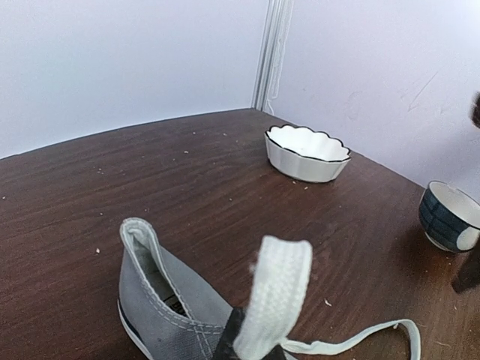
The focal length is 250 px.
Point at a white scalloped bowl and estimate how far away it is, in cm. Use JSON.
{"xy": [313, 165], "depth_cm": 33.7}
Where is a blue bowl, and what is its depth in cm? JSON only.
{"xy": [448, 214], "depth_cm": 23.3}
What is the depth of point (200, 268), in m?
0.205
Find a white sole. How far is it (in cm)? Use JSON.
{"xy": [130, 334], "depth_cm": 12.7}
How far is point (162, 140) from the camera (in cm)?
41.3
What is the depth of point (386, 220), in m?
0.310
